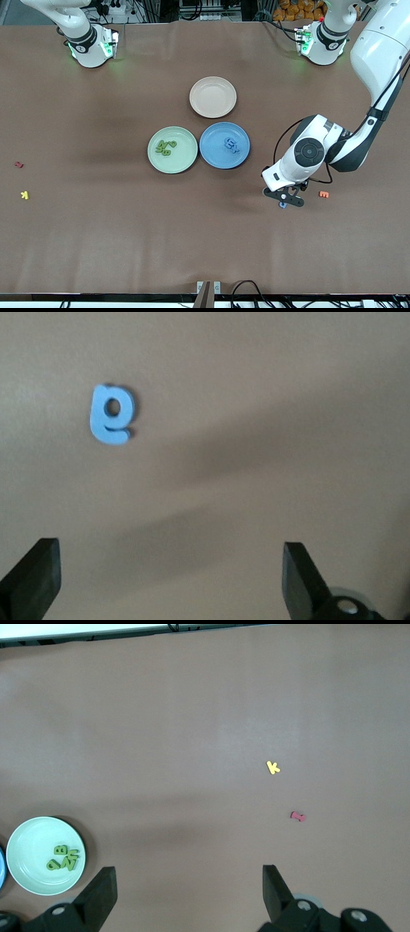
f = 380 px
1. How much should the end effector move right or left, up or down, and forward or back to get to the lone blue letter located at (112, 415) in cm?
3.9 centimetres left; 5.7 centimetres up; 6.4 centimetres forward
